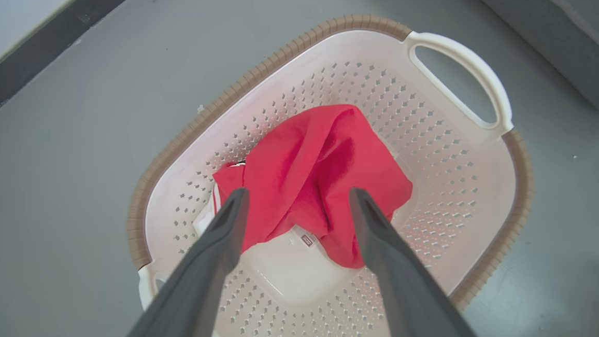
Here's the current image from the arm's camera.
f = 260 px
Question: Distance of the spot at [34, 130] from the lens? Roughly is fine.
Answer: 37 cm.

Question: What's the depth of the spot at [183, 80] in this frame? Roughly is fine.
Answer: 38 cm.

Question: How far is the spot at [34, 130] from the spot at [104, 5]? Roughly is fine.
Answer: 22 cm.

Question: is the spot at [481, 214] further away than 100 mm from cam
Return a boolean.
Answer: True

